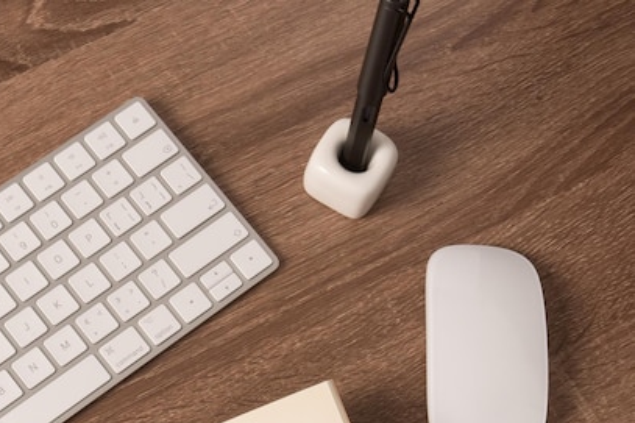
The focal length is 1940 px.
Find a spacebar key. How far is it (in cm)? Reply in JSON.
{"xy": [22, 422], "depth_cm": 93.4}
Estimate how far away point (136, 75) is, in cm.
100.8
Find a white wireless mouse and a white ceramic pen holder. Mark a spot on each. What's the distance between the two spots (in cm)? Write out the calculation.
White wireless mouse: at (486, 355), depth: about 92.8 cm
White ceramic pen holder: at (345, 180), depth: about 95.8 cm
Offset in the image plane: about 10.7 cm
Depth offset = 95.8 - 92.8 = 3.0 cm
Total distance = sqrt(offset in the image plane^2 + depth offset^2) = sqrt(10.7^2 + 3.0^2) = 11.1 cm
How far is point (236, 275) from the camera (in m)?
0.96
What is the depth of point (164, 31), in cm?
101.5
